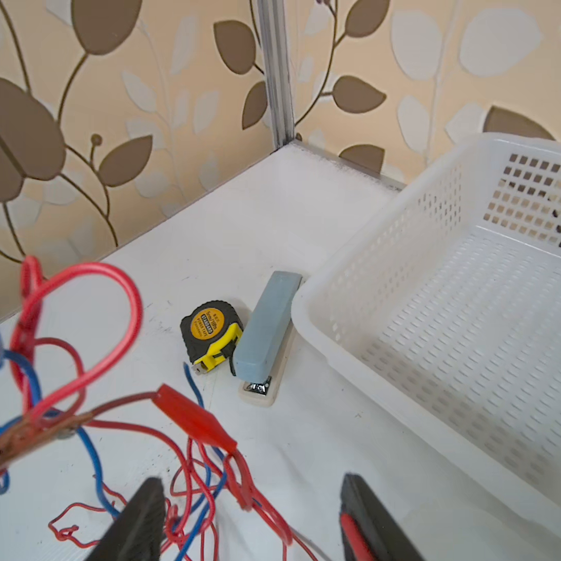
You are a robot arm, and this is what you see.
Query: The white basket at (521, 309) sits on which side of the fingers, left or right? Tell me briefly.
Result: The white basket at (521, 309) lies to the gripper's right.
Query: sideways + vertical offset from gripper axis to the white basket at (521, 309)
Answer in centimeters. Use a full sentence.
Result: Move the gripper 29.3 centimeters to the right and 8.9 centimeters down.
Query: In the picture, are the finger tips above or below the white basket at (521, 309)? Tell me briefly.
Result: The finger tips appear below the white basket at (521, 309) in the picture.
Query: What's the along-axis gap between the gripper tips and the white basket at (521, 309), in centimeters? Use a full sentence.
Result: Along where the gripper points, the separation between its tips and the white basket at (521, 309) is 26.2 centimeters.
